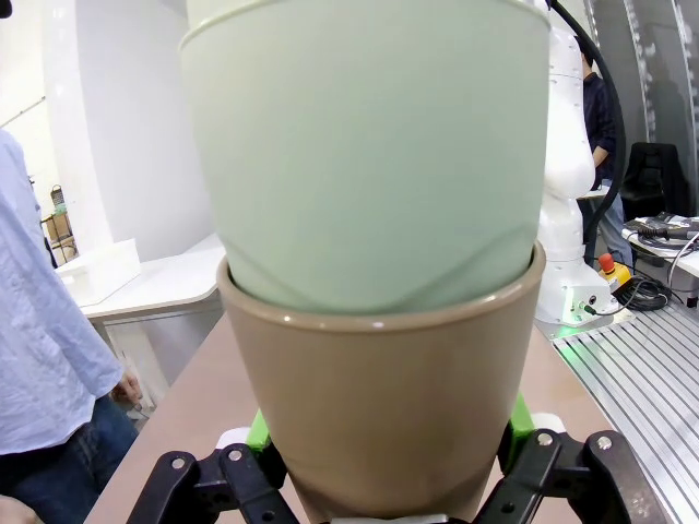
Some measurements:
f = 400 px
From the lens, the tan cup at x=383, y=404 is about 7.0 centimetres away.
Measured from the camera, the mint cup at x=371, y=152 is 5.5 centimetres away.
Between pixel x=637, y=21 and pixel x=438, y=381, the greater distance from the camera belongs to pixel x=637, y=21.
Of the two, pixel x=263, y=477 and pixel x=566, y=278, the farther is pixel x=566, y=278.
